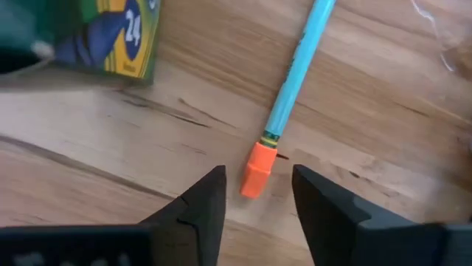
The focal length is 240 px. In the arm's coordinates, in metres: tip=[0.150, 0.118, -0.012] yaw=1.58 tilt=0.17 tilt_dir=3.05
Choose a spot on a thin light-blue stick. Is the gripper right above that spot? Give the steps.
Thin light-blue stick: pixel (281, 107)
Going straight down, the gripper lands at: (263, 173)
Offset right in the image ≈ 0.007 m
Offset up in the image ≈ 0.030 m
Image right, in the arm's axes = (cos(yaw), sin(yaw)) = (cos(1.58), sin(1.58)) = (-0.009, 1.000)
Image up, in the arm's axes = (-sin(yaw), cos(yaw)) = (-1.000, -0.009)
Move = offset right × image right + offset up × image up = 0.007 × (-0.009, 1.000) + 0.030 × (-1.000, -0.009) = (-0.030, 0.007) m
Goal = tip + move = (0.150, 0.118) + (-0.030, 0.007) = (0.120, 0.125) m
Distance to move = √((-0.030)² + 0.007²) = 0.031 m
Lined up (within 0.02 m)? 0.031 ≥ 0.02, so no
